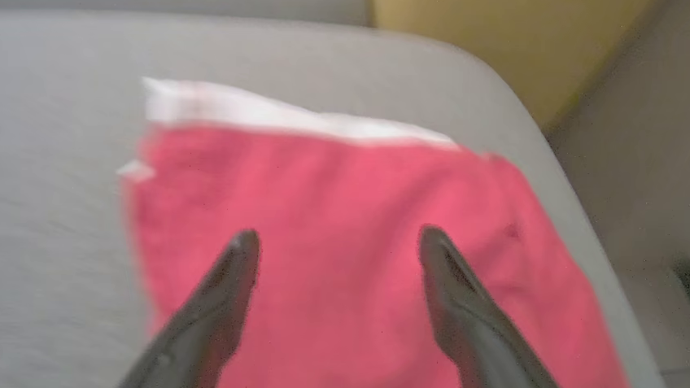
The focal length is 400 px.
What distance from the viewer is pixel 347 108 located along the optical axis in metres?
0.30

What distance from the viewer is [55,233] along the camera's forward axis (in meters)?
0.20

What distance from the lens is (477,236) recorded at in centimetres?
22.8

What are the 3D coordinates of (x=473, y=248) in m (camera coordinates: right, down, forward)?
(0.071, 0.030, 0.222)

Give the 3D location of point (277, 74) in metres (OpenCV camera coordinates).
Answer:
(-0.053, -0.093, 0.316)

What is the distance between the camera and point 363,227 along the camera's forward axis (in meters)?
0.24

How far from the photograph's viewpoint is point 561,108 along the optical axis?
57.6cm

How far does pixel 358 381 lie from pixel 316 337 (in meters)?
0.03

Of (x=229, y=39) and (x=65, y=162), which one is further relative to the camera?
(x=229, y=39)

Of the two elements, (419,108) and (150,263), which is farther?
(419,108)

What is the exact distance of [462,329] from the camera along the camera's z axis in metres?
0.08

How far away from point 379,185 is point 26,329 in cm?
19.6

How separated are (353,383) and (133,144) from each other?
0.616 feet

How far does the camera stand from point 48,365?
16.4cm

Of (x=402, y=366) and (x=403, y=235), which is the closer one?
(x=402, y=366)

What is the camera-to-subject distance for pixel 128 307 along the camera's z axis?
0.18m

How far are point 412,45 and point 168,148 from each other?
0.26 m
